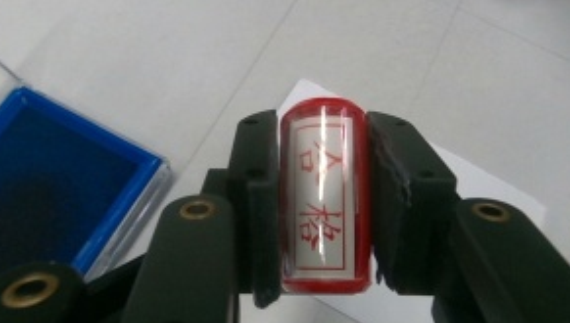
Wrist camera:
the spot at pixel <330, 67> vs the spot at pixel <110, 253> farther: The spot at pixel <330, 67>.
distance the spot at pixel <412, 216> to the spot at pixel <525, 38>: 24.2 cm.
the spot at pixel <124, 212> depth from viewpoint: 19.3 cm.
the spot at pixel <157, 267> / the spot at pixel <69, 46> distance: 22.0 cm.
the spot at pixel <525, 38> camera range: 26.9 cm.
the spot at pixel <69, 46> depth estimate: 24.2 cm.
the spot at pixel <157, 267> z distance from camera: 6.5 cm.
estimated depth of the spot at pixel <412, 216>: 8.3 cm.
